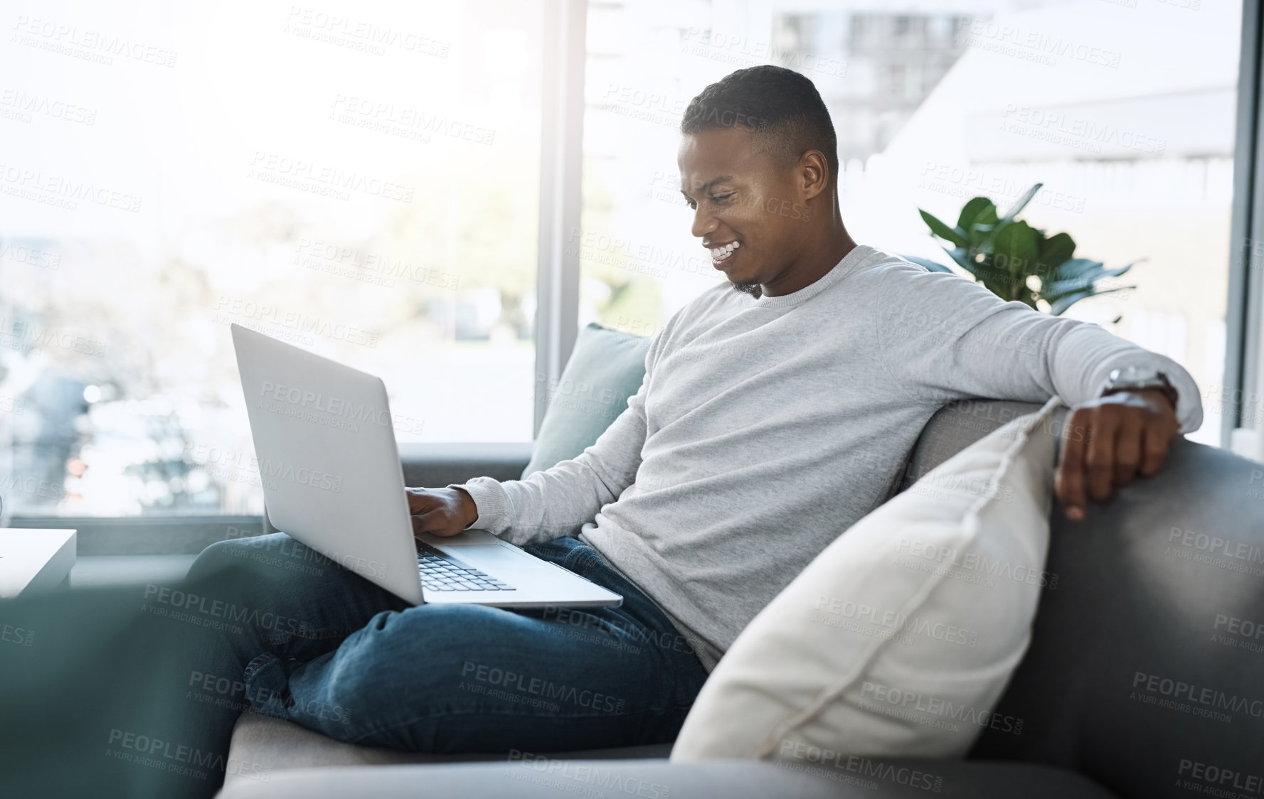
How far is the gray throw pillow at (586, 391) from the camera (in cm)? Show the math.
Edge pixels: (595, 323), (527, 477)
Real span ≈ 31.5 cm
Span in pixels = √((595 − 527)² + (477 − 323)²) = 168 px
Focal length ≈ 1040 px
Depth = focal length × real span / span in pixels = 1040 × 31.5 / 168 = 195.0 cm
